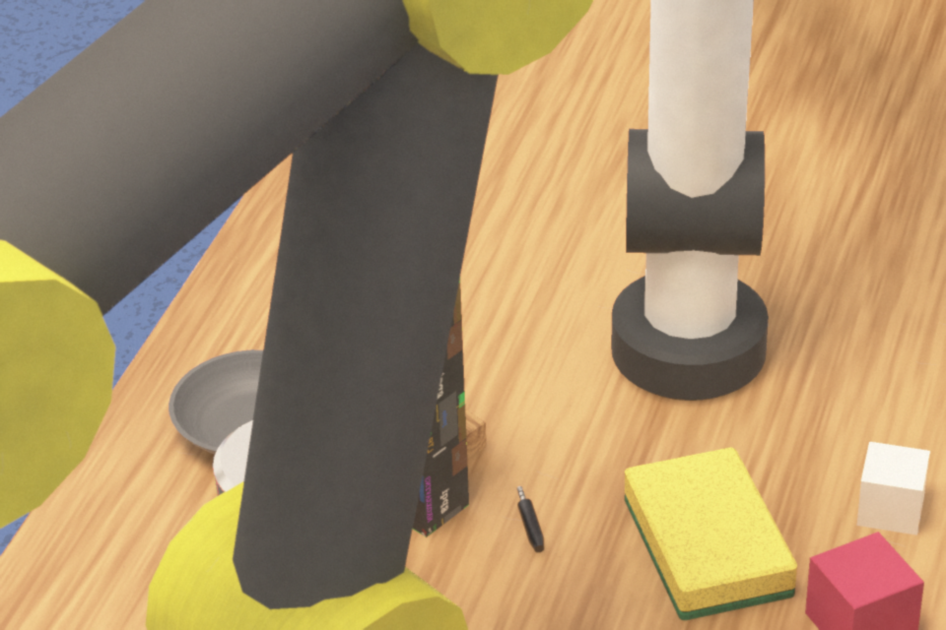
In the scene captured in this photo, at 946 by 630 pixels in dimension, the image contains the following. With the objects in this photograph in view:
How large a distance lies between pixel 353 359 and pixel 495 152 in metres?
0.661

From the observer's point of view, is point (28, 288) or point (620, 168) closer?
point (28, 288)

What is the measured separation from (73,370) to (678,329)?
2.085 feet

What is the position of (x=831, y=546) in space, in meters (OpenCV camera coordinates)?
(0.198, 0.128, 1.313)

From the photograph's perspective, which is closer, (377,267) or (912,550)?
(377,267)

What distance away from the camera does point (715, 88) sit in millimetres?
1278

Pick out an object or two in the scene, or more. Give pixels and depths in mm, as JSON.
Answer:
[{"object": "cube", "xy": [863, 588], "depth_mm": 1227}, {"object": "plug", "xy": [530, 522], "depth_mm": 1322}]

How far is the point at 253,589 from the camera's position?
41.18 inches

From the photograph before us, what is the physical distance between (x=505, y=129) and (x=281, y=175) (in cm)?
16.0

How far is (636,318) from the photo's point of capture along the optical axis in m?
1.420

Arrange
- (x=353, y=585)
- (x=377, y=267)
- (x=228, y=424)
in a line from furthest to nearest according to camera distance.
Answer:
1. (x=228, y=424)
2. (x=353, y=585)
3. (x=377, y=267)

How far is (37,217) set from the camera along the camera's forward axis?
819 millimetres

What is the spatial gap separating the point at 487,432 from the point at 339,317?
0.434 m

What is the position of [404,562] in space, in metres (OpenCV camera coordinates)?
(-0.031, 0.110, 1.057)

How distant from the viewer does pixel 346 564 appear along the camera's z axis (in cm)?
102.8

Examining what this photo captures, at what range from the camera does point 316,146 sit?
0.949 m

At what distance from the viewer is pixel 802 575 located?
4.251 ft

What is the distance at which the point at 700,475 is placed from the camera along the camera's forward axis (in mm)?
1324
